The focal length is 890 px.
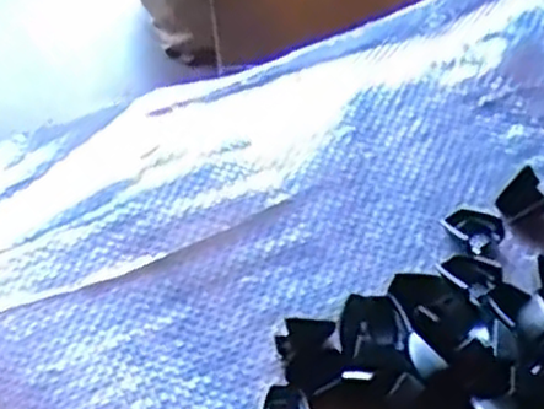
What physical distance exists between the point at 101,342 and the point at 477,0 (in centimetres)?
27.3

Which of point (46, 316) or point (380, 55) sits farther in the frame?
point (380, 55)

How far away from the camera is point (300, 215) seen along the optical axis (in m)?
0.392

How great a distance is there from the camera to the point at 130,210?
1.289 feet

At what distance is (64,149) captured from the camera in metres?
0.446

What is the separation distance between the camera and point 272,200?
39.7 cm

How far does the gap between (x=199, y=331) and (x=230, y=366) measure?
2.1cm

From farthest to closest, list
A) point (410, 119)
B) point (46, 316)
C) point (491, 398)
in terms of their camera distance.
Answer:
1. point (410, 119)
2. point (46, 316)
3. point (491, 398)

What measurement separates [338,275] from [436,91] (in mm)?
117

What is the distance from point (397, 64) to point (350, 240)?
0.125 meters

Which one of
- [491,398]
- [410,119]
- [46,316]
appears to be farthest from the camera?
[410,119]

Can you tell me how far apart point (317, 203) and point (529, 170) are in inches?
3.64

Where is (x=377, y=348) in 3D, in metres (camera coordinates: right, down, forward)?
(0.040, 0.055, 0.339)

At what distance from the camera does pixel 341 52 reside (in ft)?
1.520

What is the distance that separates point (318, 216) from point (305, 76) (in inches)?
3.88

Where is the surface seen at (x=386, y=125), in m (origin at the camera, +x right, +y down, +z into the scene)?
(0.054, -0.037, 0.423)

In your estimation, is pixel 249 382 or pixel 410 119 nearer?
pixel 249 382

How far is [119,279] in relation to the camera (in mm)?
371

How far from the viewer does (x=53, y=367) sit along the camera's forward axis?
1.127 ft

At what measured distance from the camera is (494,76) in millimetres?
436

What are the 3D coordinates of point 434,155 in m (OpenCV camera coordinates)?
(0.074, -0.022, 0.411)

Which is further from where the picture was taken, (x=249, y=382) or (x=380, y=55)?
(x=380, y=55)

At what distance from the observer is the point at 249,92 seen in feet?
1.493
